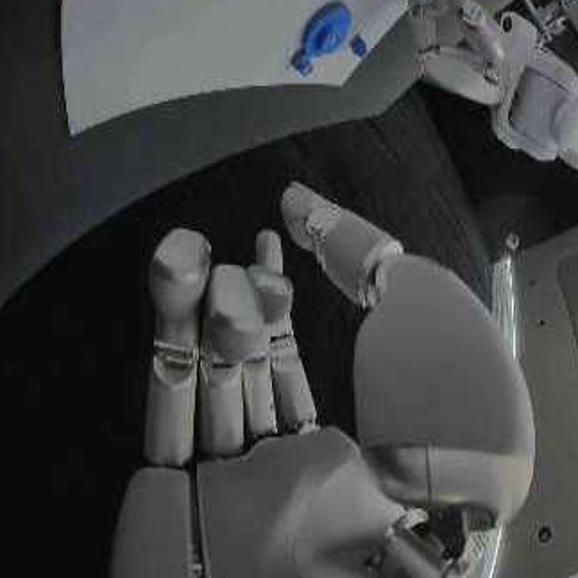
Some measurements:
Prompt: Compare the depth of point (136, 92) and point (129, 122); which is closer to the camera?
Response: point (136, 92)

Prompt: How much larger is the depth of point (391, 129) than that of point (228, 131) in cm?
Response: 115.9 cm

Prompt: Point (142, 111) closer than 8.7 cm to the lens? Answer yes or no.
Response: no

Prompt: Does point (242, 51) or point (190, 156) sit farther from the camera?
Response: point (190, 156)

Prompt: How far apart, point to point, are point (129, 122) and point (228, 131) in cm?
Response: 14.7 cm

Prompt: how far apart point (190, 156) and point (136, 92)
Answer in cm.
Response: 13.9 cm

